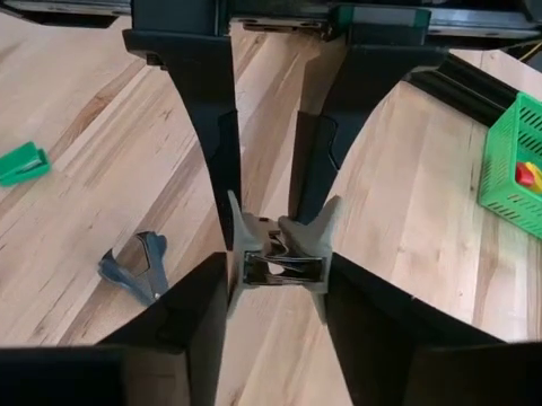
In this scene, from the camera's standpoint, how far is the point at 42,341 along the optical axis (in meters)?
0.236

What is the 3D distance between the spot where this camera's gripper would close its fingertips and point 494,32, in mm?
92

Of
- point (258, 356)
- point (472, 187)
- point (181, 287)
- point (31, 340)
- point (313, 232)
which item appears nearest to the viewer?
point (181, 287)

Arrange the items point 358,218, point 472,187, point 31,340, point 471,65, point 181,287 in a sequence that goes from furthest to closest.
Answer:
point 471,65, point 472,187, point 358,218, point 31,340, point 181,287

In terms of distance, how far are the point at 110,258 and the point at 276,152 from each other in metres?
0.191

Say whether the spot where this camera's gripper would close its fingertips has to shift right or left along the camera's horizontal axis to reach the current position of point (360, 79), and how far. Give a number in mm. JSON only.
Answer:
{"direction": "right", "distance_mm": 23}

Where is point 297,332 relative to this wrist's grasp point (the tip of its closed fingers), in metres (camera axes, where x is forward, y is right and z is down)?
(0.188, 0.019, 0.086)

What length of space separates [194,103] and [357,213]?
28.4cm

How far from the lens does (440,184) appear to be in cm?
42.5

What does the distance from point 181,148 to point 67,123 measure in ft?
0.336

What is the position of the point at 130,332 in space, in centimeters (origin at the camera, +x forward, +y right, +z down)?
(6.0, -2.4, 2.2)

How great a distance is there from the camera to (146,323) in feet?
0.208

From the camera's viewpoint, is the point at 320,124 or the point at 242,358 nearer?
the point at 320,124

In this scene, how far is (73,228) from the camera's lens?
27.4 centimetres

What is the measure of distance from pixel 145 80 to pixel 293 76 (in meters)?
0.168

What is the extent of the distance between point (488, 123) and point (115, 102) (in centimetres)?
45.9

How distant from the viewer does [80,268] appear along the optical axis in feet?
0.865

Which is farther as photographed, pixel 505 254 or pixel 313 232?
pixel 505 254

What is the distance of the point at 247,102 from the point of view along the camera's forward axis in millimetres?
389

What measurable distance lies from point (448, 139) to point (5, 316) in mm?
486

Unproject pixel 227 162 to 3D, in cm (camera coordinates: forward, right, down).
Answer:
(12.0, -1.5, -1.3)

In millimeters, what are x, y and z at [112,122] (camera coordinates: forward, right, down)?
(325, -146, -74)

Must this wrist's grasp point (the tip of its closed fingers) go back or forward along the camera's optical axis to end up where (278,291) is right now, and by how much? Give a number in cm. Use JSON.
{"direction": "forward", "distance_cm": 19.8}

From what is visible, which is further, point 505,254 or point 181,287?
point 505,254

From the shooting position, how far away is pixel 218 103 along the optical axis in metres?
0.111

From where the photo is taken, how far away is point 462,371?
1.97 inches

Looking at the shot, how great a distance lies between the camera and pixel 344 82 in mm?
108
